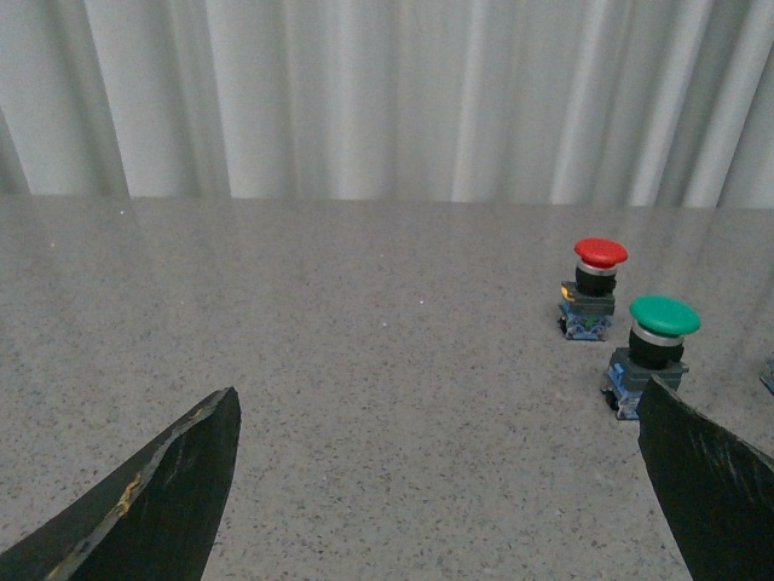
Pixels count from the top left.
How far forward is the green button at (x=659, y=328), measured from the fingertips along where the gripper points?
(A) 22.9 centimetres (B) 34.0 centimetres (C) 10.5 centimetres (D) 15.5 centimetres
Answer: (D)
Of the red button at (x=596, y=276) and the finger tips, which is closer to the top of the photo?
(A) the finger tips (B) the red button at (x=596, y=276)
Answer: (B)
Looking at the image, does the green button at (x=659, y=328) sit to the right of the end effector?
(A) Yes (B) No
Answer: (A)
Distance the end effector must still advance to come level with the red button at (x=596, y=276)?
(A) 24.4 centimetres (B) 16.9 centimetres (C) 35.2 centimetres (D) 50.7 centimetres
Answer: (A)
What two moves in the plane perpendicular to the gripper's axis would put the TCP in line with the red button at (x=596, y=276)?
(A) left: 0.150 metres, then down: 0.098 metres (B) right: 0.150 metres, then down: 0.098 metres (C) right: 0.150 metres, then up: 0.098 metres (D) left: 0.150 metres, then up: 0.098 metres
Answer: (B)
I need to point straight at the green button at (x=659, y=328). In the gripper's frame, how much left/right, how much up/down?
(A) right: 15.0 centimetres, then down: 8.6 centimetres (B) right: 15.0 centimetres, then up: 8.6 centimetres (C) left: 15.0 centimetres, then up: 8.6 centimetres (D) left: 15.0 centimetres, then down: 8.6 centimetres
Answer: (A)
